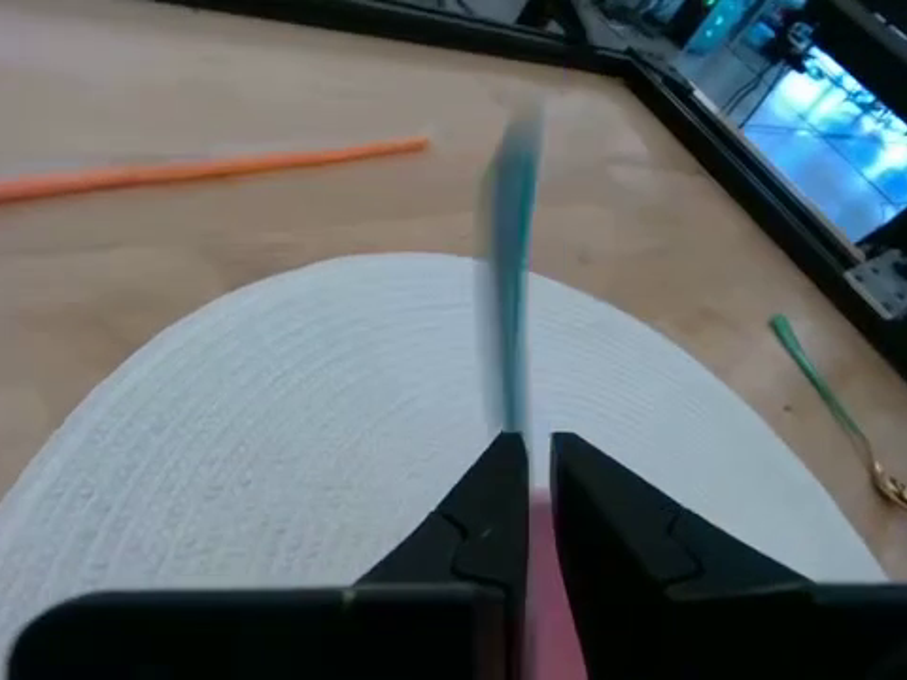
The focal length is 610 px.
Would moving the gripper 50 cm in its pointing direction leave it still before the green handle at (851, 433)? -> no
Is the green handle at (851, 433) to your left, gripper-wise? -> no
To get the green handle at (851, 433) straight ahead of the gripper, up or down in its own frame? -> down
